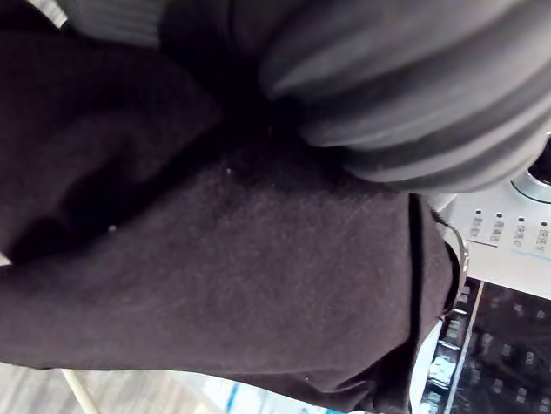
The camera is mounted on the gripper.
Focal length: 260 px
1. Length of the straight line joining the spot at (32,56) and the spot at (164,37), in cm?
2.3 cm
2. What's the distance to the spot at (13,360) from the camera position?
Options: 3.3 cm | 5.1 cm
5.1 cm
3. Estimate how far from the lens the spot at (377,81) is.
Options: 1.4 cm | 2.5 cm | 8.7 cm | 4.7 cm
4.7 cm
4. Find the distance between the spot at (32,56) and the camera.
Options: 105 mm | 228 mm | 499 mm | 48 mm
48 mm
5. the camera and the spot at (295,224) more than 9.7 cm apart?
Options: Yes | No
No
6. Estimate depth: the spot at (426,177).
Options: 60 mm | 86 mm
60 mm
